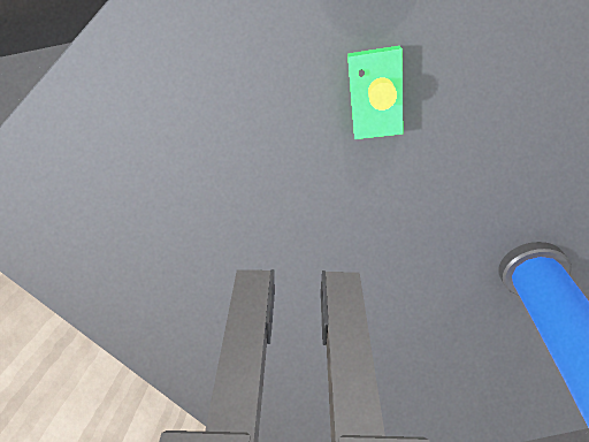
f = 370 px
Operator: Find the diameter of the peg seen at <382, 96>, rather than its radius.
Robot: 29 millimeters
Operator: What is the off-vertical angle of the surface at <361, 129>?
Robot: 90 degrees
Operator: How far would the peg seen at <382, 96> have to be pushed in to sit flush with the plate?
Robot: 25 millimeters
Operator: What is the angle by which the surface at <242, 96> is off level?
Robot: 0 degrees
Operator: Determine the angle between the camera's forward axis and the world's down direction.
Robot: 33 degrees
